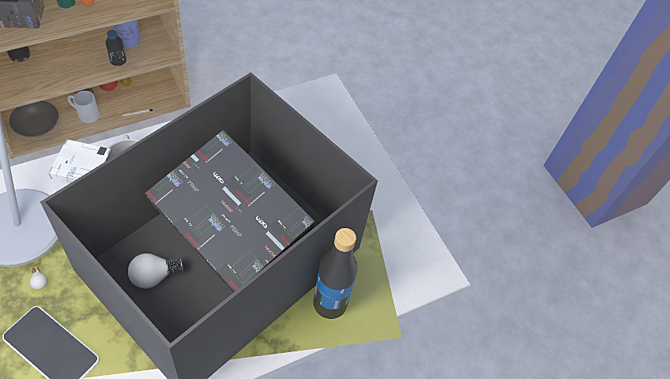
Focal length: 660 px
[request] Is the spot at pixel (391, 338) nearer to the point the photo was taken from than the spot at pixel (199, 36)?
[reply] yes
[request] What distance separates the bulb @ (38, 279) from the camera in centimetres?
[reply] 108.9 cm
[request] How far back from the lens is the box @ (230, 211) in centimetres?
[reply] 102.7 cm
